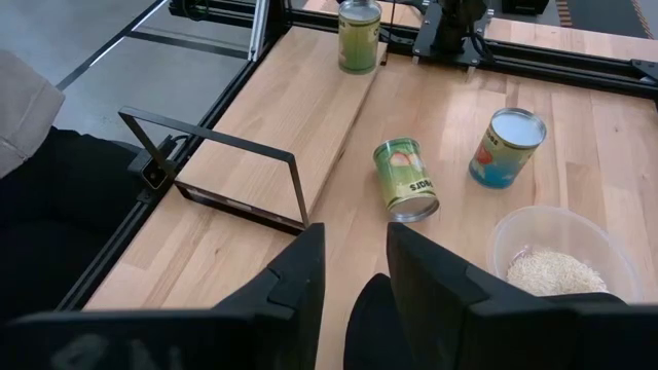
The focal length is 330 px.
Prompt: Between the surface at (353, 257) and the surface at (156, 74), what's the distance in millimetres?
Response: Approx. 1964mm

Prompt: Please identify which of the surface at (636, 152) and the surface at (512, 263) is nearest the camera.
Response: The surface at (512, 263)

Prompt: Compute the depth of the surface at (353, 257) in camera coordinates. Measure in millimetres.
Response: Approx. 435mm

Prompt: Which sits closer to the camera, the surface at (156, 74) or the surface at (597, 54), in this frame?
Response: The surface at (597, 54)

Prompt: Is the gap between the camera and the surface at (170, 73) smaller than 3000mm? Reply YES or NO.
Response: YES

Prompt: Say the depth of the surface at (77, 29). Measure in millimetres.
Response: Approx. 2239mm

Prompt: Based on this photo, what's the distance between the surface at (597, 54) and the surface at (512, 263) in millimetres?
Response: Approx. 511mm

